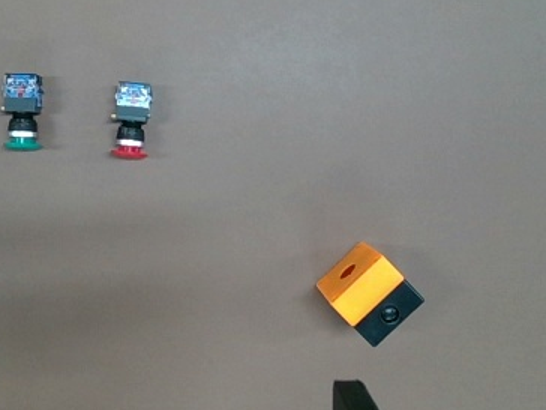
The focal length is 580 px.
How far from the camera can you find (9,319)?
633mm

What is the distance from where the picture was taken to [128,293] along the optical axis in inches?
25.52

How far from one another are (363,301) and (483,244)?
184 mm

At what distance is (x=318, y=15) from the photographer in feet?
2.076

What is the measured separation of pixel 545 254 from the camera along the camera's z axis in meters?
0.710

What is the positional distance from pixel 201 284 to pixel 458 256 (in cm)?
29.5

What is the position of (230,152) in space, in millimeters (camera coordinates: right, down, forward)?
(-48, -58, 641)

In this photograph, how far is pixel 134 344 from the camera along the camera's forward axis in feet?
2.158

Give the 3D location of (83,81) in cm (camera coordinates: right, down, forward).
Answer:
(-20.6, -13.4, 60.7)

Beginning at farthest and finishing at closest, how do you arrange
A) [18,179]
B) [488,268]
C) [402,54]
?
[488,268], [402,54], [18,179]

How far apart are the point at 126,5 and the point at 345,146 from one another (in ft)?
0.934

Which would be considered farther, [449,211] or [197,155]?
[449,211]

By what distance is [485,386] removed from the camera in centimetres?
72.4

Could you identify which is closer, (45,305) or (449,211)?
(45,305)

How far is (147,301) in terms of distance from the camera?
0.653m

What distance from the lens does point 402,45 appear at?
65.1 centimetres

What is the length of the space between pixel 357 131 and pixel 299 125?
0.215 feet

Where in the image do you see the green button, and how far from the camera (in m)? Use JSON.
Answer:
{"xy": [23, 111], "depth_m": 0.575}
